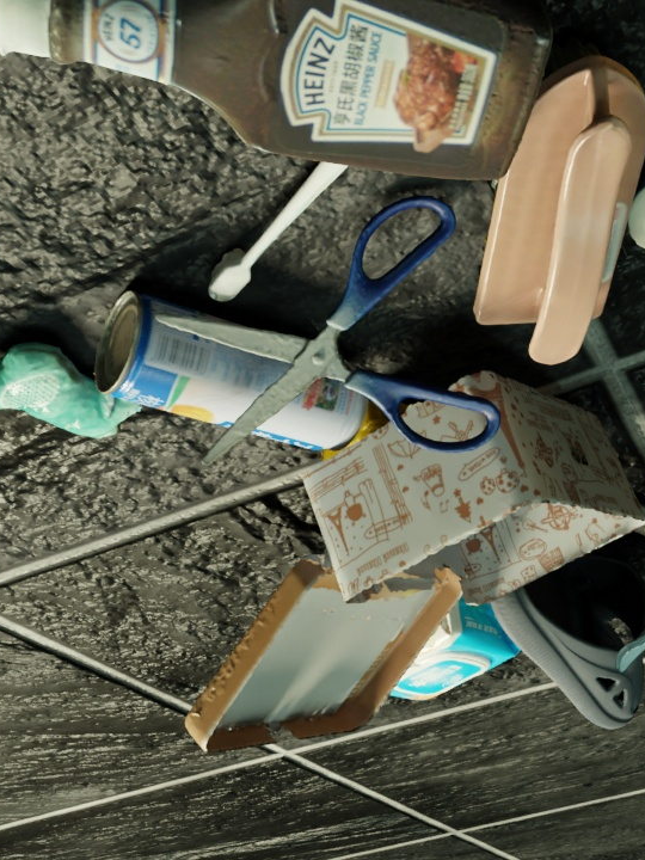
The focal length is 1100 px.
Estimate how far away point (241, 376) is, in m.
0.540
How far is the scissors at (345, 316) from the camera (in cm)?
51.9
